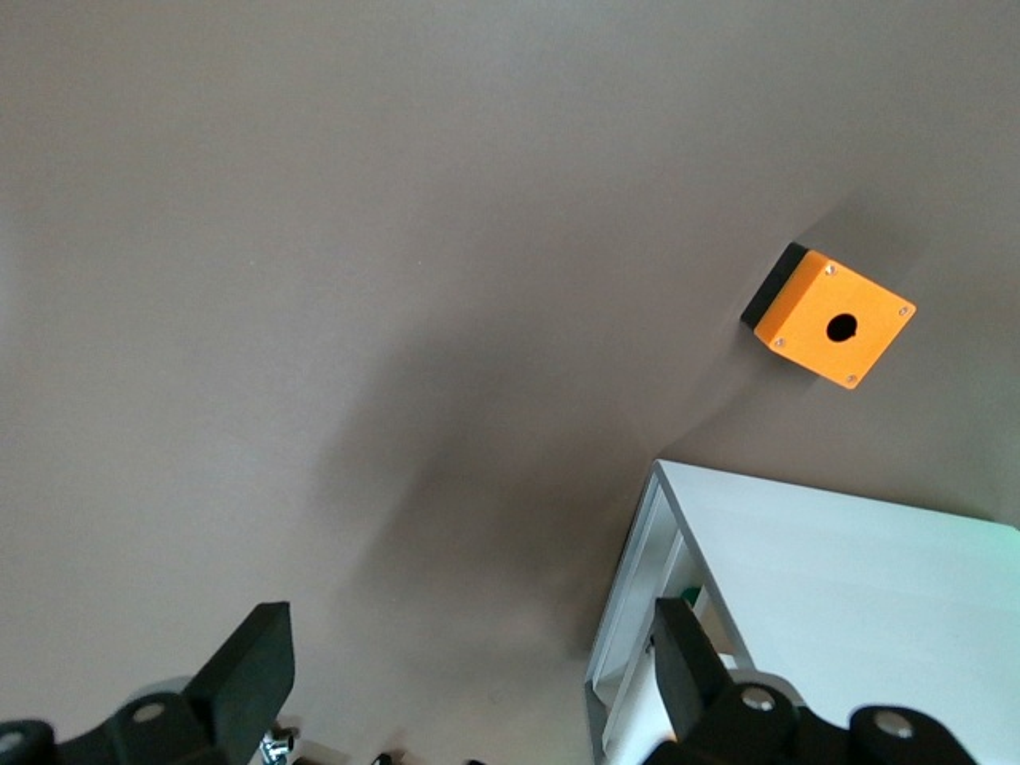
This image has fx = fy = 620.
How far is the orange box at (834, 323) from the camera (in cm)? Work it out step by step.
Physical size ≈ 9.6 cm
Opposite edges: (763, 283), (883, 350)
Apparent size = √((883 − 763)² + (350 − 283)²) = 137 px
Depth = focal length × physical size / apparent size = 620 × 9.6 / 137 = 43.4 cm
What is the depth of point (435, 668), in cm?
64.8
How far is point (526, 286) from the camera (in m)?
0.480
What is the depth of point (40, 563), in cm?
59.4
